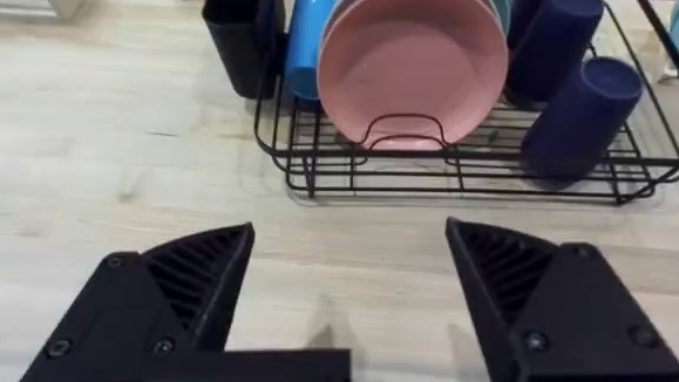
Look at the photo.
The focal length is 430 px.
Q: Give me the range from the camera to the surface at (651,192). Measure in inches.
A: 16.7 inches
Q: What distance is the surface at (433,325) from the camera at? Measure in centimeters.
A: 37.0 centimeters
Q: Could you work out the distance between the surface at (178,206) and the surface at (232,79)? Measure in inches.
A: 5.6 inches
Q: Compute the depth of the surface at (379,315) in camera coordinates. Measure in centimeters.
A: 37.5 centimeters
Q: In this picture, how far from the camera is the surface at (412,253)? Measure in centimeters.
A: 40.5 centimeters
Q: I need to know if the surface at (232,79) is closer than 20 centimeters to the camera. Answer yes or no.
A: no
